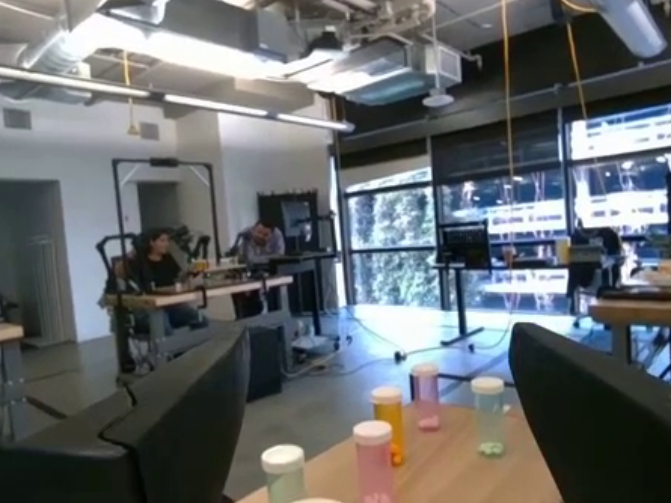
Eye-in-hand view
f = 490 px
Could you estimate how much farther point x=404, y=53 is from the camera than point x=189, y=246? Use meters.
0.59 m.
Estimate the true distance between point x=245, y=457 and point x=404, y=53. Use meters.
3.39 m.
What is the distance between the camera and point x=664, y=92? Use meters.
3.81 m.
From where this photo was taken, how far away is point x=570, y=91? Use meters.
4.18 m.
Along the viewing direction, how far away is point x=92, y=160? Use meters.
5.13 m.
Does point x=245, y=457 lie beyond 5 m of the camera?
No.
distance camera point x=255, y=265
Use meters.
3.97 m.
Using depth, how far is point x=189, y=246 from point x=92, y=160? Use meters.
2.32 m.
